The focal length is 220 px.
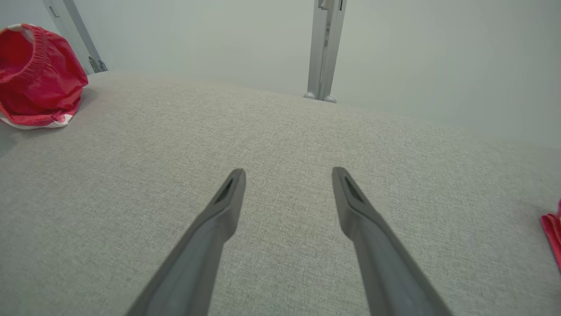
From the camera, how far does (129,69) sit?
2.999ft

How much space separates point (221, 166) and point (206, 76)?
0.669 meters

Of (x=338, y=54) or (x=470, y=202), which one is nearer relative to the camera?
(x=470, y=202)

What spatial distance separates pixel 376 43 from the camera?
0.545 m

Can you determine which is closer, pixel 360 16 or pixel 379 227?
pixel 379 227

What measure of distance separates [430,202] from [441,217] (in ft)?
0.059

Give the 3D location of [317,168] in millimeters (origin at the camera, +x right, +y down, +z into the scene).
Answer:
(44, 13, 252)

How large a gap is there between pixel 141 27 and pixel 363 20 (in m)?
0.765

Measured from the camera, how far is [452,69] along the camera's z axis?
20.38 inches

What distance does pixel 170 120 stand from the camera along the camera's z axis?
1.057 feet

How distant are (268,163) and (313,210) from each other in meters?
0.080

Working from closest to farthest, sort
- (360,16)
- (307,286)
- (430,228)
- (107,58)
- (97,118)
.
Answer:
1. (307,286)
2. (430,228)
3. (97,118)
4. (360,16)
5. (107,58)

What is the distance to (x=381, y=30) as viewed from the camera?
52.4cm

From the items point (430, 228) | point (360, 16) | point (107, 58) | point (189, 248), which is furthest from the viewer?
point (107, 58)

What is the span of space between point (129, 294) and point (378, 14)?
2.186ft

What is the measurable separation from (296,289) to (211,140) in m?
0.203

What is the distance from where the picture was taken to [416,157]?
0.899ft

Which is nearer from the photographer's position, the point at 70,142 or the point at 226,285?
the point at 226,285

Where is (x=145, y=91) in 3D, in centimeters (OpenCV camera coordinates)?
(-25.5, -12.5, 40.6)

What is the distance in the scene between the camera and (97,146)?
28.1cm

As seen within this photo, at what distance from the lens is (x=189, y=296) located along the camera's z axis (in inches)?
2.19

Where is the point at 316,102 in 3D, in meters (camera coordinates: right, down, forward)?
(0.067, -0.099, 0.398)

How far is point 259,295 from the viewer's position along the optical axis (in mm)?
161
